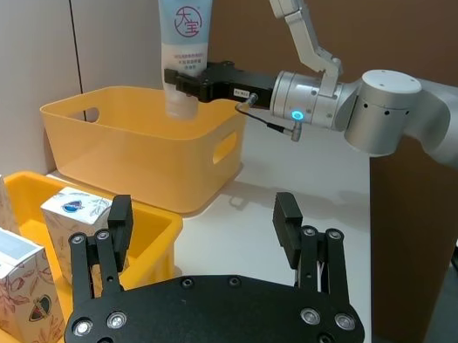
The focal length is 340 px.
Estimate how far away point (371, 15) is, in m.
0.756
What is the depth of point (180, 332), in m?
0.115
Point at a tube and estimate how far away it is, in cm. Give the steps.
Pixel: (186, 10)
Edges: (161, 54), (207, 54)
Size in pixels = 207 - 161 = 46 px
Actual size ~ 6.0 cm
Depth = focal length * actual size / size in pixels = 340 * 6.0 / 46 = 44.3 cm
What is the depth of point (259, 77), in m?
0.436
